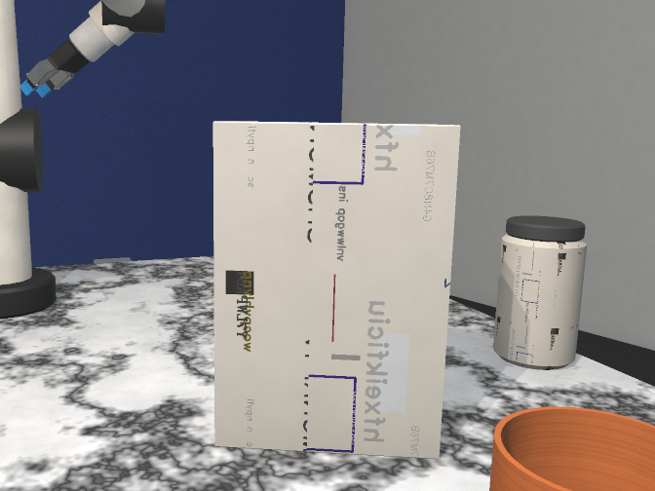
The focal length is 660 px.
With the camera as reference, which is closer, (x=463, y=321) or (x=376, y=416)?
(x=376, y=416)

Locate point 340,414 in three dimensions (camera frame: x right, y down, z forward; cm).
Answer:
(0.9, 11.8, 46.1)

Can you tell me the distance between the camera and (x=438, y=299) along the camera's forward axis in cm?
44.3

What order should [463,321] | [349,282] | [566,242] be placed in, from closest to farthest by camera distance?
[349,282], [566,242], [463,321]

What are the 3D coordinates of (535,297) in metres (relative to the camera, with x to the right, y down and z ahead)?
(0.194, 0.049, 0.627)

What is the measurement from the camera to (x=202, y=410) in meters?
0.53

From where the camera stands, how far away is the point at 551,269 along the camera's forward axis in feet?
2.03

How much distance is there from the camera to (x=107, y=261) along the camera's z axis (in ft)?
8.11

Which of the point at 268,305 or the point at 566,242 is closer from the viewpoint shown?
the point at 268,305

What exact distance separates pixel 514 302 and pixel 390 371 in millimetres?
232

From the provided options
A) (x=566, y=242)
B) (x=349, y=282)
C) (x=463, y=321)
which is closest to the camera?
(x=349, y=282)

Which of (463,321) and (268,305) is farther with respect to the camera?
(463,321)

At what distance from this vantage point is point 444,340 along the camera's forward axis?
1.472 feet

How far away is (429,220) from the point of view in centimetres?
43.4

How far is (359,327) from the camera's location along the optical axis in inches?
17.65

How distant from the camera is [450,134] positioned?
423 mm

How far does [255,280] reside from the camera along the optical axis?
444 mm

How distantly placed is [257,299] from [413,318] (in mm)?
106

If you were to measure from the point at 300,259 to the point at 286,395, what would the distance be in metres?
0.10

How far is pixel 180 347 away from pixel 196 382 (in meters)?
0.10

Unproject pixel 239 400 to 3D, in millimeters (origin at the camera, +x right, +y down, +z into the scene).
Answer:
(-62, 110, 461)

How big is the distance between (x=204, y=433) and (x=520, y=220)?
0.36 metres

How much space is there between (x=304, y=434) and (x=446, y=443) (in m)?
0.11
